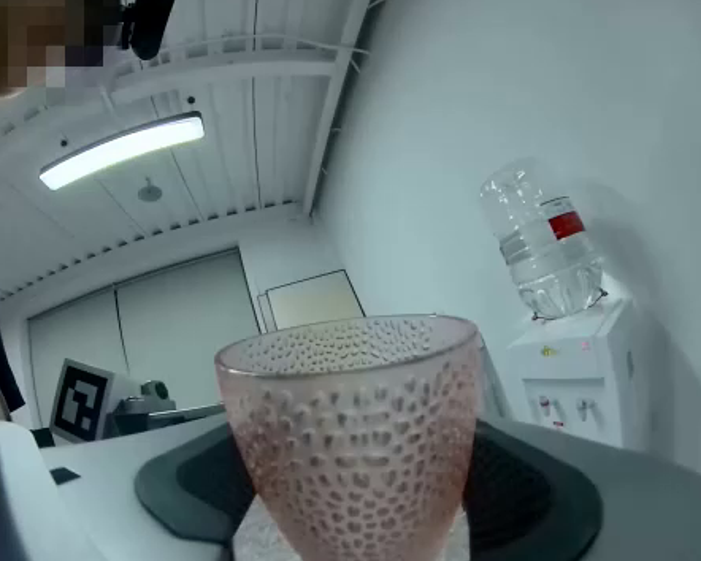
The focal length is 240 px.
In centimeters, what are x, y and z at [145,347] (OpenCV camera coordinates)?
(-239.6, 75.3, 223.6)

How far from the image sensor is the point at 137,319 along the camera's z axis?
7.637 feet

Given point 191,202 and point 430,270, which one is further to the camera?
point 191,202

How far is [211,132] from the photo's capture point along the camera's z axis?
1646 millimetres

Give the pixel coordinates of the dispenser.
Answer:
[579,381]

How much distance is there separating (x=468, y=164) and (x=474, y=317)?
29.52 inches

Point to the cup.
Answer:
(354,444)

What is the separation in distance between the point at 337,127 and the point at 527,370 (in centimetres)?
223.6

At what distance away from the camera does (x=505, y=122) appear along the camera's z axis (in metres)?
0.74

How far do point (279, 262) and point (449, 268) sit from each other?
2.02 m

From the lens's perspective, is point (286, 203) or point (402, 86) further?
point (286, 203)

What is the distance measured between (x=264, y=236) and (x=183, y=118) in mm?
1748

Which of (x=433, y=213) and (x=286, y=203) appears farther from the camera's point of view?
(x=286, y=203)

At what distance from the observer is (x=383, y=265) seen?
1.88 metres

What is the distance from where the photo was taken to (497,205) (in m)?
0.59

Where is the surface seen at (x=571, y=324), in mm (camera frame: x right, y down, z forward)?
(572, 106, 479)

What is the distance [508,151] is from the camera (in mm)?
770

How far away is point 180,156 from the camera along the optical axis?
1.70 m

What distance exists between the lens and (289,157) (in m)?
2.29
